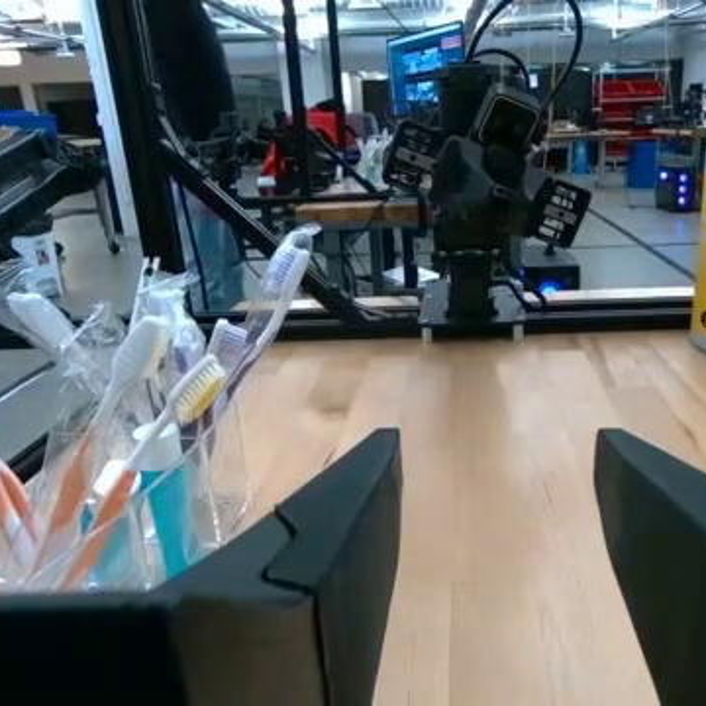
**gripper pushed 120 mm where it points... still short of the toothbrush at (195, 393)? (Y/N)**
Y.

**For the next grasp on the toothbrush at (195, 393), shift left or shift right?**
Left.

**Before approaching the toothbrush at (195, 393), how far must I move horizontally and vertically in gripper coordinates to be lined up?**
Left by 126 mm and down by 65 mm.

